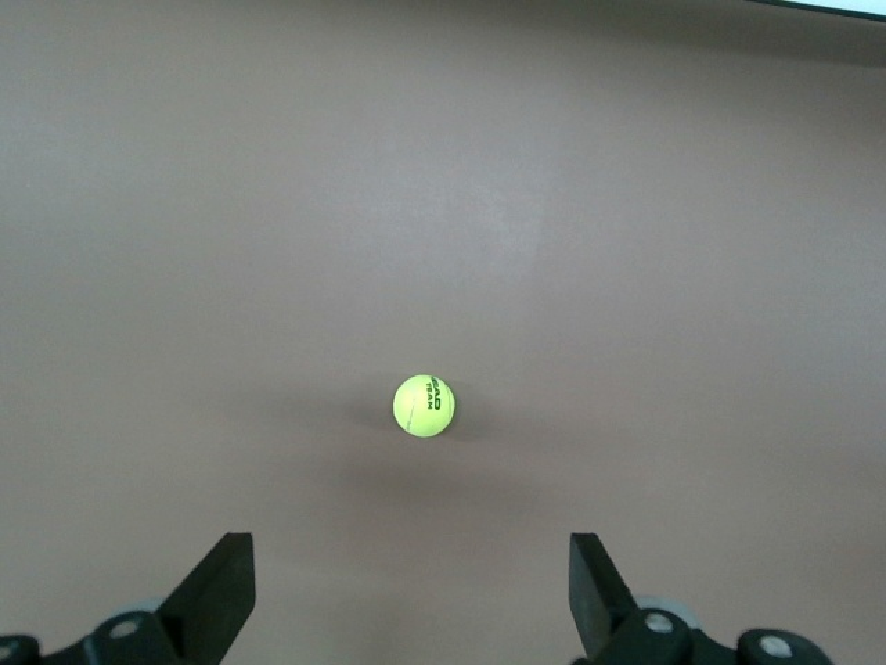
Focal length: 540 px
Question: Where in the image do you see a tennis ball, and how far from the camera (in millimeters)? It may not be in the frame, in which case answer "NOT_FOUND".
Answer: <425, 405>, 552 millimetres

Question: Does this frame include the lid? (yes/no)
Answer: no

